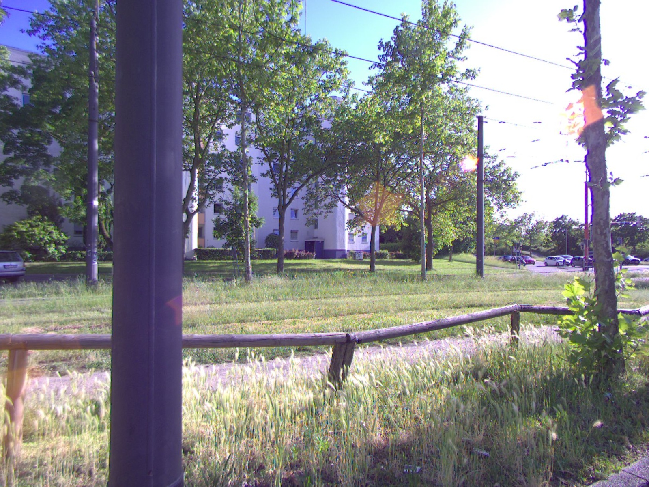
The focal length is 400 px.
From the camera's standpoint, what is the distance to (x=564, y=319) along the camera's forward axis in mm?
4751

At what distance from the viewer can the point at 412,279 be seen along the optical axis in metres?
18.8

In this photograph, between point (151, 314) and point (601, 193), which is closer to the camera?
point (601, 193)

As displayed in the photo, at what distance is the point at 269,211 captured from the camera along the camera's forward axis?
50.7m

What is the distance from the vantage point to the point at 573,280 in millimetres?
4512

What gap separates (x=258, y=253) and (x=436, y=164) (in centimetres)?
2138

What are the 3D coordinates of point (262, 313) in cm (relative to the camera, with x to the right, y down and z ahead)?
(-130, 139, 825)

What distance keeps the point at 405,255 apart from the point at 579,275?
2170 inches

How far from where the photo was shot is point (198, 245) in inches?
1566

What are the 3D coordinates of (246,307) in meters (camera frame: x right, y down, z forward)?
(-1.74, 1.36, 8.75)

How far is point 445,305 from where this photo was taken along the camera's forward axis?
9.87 m

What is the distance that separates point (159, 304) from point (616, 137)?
29.8 ft

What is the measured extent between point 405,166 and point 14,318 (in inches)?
1075

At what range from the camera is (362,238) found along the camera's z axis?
199 ft

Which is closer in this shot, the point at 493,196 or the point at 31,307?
the point at 31,307

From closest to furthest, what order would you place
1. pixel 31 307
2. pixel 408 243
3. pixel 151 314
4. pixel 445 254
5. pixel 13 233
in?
pixel 151 314, pixel 31 307, pixel 13 233, pixel 408 243, pixel 445 254

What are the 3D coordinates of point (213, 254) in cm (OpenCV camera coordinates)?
(-1147, 107, 4081)

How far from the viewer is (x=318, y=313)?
28.5ft

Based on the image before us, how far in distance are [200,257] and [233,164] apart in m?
13.1

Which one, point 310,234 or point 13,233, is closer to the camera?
point 13,233

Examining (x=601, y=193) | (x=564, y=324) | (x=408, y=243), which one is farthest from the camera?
(x=408, y=243)

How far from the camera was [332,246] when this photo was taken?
51.7 meters

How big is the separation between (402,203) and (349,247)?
1449cm
